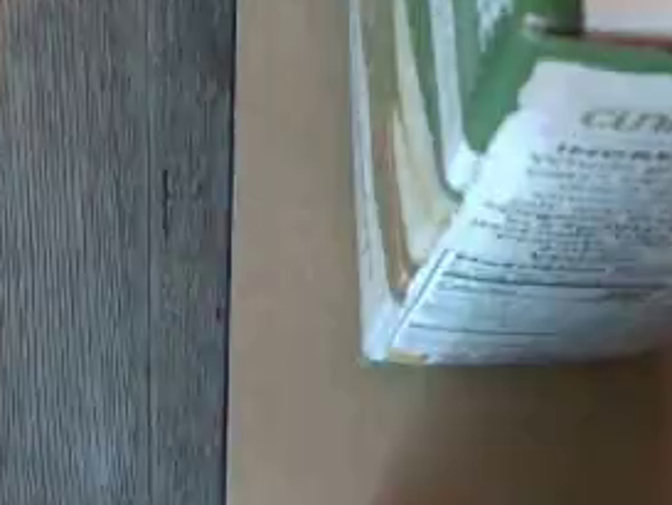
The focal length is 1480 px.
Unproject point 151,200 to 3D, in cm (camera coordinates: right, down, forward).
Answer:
(-5.0, -1.4, 40.6)

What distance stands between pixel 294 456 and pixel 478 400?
4.2cm

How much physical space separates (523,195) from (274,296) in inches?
6.35

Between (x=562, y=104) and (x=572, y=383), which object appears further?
(x=572, y=383)

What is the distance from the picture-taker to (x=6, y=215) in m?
0.405

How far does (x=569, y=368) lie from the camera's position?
1.046 feet

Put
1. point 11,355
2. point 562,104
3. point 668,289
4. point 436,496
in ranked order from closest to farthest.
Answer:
1. point 562,104
2. point 668,289
3. point 436,496
4. point 11,355

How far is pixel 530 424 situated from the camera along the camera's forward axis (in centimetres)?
31.6

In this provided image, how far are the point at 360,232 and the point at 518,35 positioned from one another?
0.607 ft

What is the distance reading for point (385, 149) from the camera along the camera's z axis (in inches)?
9.02

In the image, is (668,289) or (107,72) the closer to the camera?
(668,289)

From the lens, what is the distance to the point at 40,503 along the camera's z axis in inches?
15.26

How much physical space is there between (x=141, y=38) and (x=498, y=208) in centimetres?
26.1

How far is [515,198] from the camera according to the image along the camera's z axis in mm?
165

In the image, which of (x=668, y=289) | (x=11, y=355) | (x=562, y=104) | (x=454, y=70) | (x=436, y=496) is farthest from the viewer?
(x=11, y=355)

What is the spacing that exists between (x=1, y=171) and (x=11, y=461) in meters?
0.079

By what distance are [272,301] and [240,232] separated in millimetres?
17

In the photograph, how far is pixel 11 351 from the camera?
1.301 feet

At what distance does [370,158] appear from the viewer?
0.252 metres

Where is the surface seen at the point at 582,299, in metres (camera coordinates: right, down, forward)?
(0.037, 0.007, 0.224)

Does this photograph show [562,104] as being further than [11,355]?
No

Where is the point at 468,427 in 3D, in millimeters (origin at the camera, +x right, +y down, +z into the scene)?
(29, 37, 315)

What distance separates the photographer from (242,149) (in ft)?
1.075
